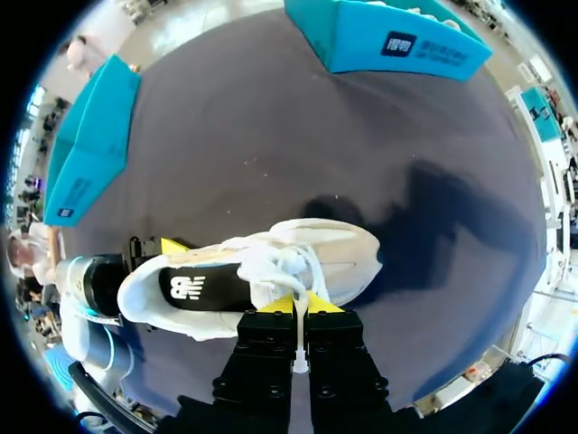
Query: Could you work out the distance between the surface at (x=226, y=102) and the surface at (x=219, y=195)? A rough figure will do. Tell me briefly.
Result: It comes to 15 cm.
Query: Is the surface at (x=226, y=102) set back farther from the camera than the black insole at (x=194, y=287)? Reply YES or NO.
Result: YES
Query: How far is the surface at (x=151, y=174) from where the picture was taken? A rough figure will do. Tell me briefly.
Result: Close to 23 cm.
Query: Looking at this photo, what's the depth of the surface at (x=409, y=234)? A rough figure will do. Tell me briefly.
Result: Close to 22 cm.
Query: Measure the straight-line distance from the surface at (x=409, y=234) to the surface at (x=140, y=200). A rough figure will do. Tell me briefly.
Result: approx 42 cm
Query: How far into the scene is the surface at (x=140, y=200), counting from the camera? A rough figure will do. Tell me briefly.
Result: Around 23 cm.
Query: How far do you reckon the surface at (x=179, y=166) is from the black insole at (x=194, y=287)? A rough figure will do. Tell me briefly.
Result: They're about 17 cm apart.
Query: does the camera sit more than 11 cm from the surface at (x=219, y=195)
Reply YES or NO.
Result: YES
